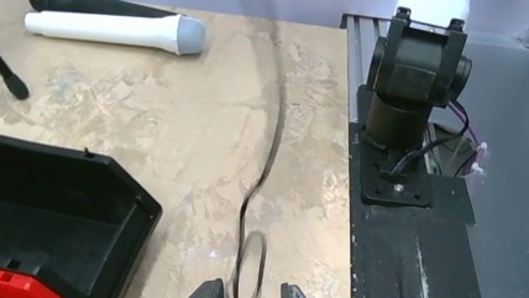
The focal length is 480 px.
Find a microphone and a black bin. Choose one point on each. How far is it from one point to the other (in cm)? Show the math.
Microphone: at (179, 35), depth ≈ 60.6 cm
Black bin: at (53, 214), depth ≈ 44.0 cm
Difference in the image plane ≈ 24.1 cm
Depth difference = 60.6 − 44.0 = 16.6 cm
Straight-line distance = √(difference in the image plane² + depth difference²) = √(24.1² + 16.6²) = 29.3 cm
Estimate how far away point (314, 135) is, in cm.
55.2
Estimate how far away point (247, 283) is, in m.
0.413
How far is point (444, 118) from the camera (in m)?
0.585
